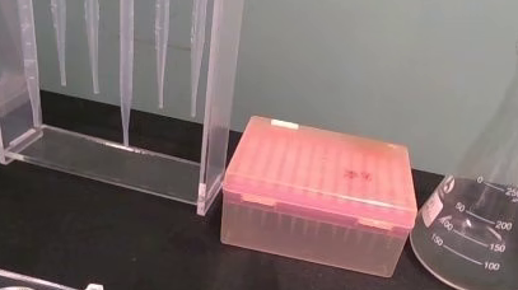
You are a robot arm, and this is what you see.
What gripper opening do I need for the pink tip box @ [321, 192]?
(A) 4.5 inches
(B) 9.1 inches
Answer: A
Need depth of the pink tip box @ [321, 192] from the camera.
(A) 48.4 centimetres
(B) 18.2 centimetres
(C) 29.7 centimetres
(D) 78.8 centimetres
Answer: C
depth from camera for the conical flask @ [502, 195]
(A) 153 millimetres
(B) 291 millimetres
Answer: B
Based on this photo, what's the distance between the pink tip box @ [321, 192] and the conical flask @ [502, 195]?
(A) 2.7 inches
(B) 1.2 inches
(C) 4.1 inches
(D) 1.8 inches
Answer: C
